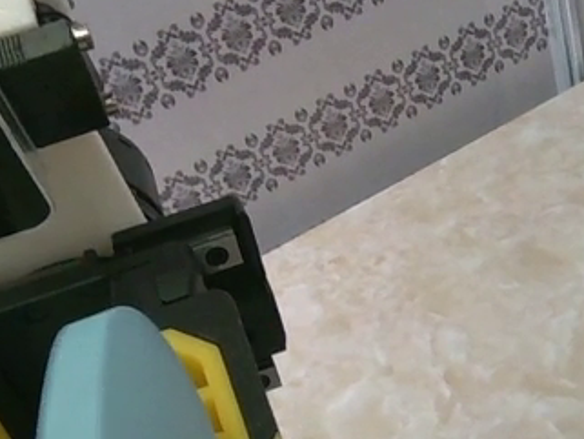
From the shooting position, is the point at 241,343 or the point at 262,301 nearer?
the point at 241,343

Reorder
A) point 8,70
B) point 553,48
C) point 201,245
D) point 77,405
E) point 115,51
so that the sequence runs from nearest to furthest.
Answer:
point 77,405 → point 8,70 → point 201,245 → point 115,51 → point 553,48

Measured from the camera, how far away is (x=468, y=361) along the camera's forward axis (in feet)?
1.741

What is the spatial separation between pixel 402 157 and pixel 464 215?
0.552ft

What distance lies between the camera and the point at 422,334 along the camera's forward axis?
0.574m

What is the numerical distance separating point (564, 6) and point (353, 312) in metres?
0.448

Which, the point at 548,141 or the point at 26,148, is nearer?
the point at 26,148

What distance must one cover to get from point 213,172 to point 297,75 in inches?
5.24

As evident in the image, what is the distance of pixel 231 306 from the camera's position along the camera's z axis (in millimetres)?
154

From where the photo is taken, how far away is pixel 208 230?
18.4 centimetres

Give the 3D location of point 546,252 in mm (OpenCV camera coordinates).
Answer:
(217, 28, 600)

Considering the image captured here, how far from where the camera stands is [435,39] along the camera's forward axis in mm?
795

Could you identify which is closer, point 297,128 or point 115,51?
point 115,51

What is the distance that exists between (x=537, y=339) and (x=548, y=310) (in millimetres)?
32

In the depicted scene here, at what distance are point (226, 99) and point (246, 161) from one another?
0.231 feet

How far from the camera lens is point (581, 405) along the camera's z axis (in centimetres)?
46.1

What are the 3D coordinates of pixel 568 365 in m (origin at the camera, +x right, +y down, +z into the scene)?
(0.197, 0.104, 0.494)

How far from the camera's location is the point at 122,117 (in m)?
0.714

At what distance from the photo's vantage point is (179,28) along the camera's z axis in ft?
2.299

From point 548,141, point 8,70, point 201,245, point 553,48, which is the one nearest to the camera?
point 8,70

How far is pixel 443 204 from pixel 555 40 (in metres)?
0.279

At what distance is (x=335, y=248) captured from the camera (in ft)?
2.374

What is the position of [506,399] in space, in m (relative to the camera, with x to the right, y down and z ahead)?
(0.151, 0.127, 0.488)
